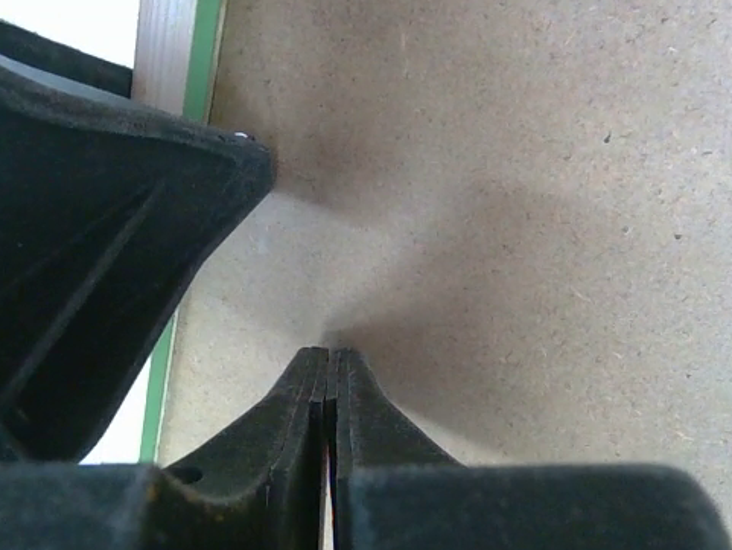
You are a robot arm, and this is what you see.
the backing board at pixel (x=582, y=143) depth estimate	11.0 cm
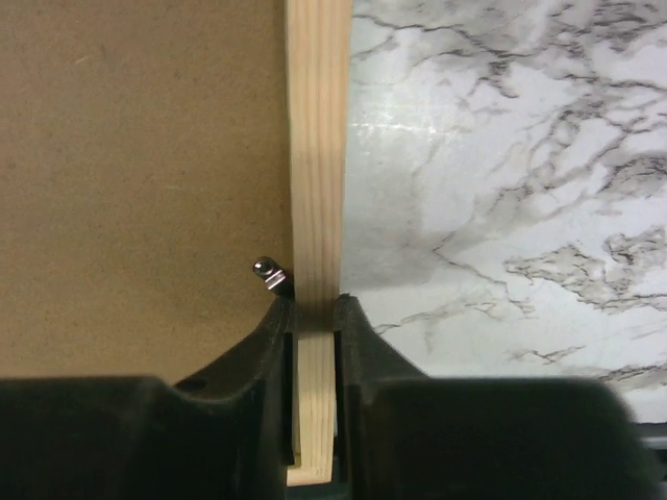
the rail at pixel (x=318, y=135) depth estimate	11.6 cm
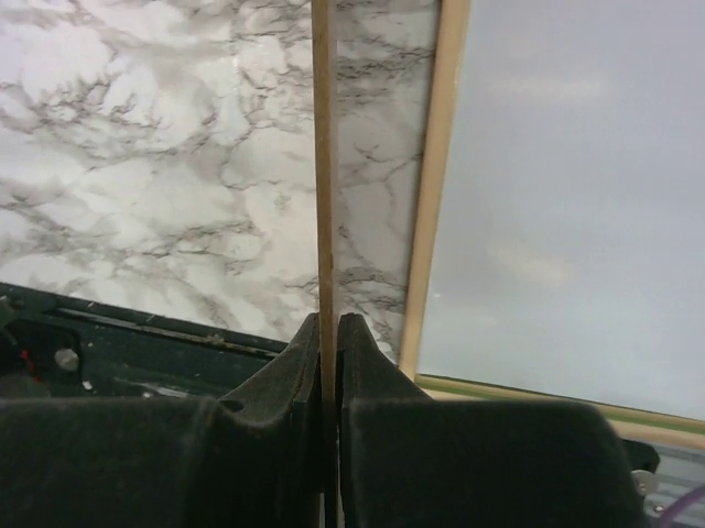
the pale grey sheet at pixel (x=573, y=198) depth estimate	34.1 cm
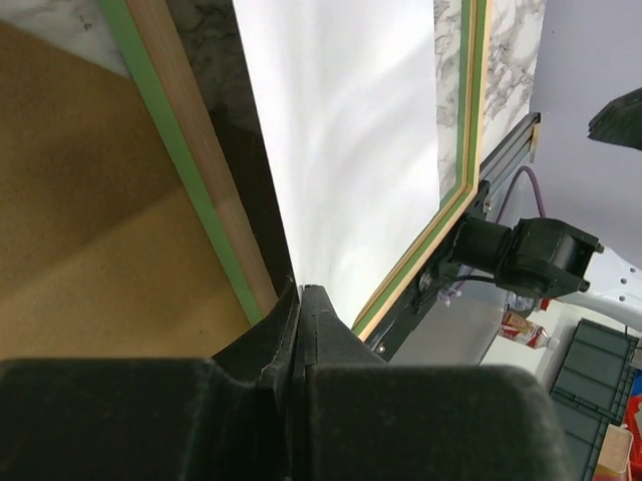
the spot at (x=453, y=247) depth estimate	49.2 cm
